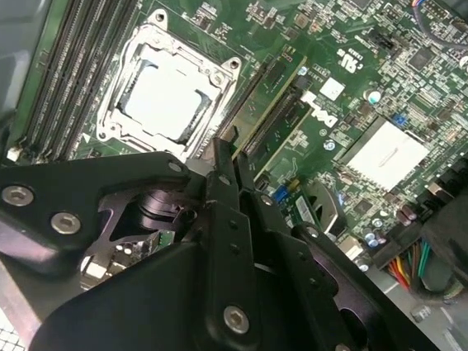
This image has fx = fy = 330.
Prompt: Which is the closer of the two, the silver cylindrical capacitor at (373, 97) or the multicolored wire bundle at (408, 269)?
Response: The silver cylindrical capacitor

